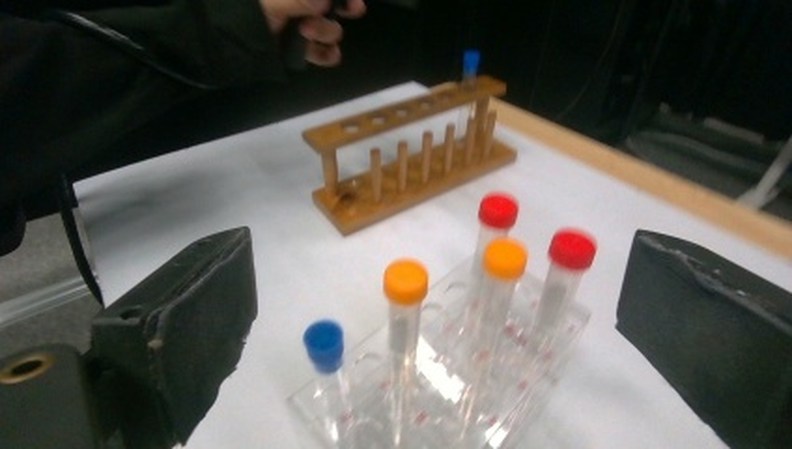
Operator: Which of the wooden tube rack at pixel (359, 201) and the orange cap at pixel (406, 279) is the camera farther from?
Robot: the wooden tube rack
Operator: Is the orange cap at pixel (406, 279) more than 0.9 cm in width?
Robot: yes
